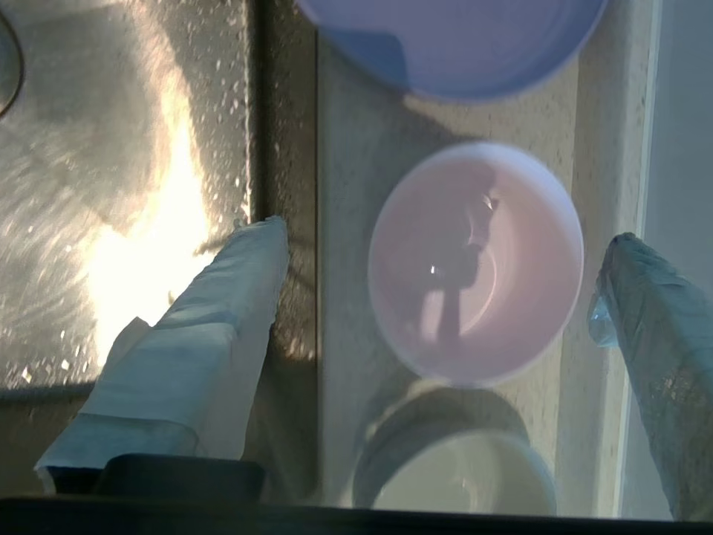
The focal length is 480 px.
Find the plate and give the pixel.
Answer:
(449, 45)

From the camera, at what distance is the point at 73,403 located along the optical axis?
0.428m

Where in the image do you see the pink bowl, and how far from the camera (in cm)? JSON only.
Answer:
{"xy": [476, 263], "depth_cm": 29.0}

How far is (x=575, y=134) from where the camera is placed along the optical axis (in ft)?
0.954

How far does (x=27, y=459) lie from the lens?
0.360 meters

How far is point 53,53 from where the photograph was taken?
42.7cm

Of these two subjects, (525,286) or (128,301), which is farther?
(128,301)

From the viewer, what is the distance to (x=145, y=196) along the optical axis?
454mm

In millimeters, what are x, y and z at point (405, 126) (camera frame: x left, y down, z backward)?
(-28, -79, -271)

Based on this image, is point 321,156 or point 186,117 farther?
point 186,117

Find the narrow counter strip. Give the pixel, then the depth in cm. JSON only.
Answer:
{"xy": [349, 185], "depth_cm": 26.7}

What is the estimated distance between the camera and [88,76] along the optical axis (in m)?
0.434

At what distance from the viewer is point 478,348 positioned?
282 mm

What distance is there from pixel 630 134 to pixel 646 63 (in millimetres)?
42

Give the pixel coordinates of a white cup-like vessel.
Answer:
(465,475)

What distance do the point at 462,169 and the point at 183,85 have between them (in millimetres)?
300

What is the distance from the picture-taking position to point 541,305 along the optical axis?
275 mm

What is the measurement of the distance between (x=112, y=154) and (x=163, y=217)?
6.8cm

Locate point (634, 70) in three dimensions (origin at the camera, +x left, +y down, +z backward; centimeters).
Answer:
(-16.2, -11.4, -26.5)

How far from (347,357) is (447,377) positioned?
5.8 centimetres
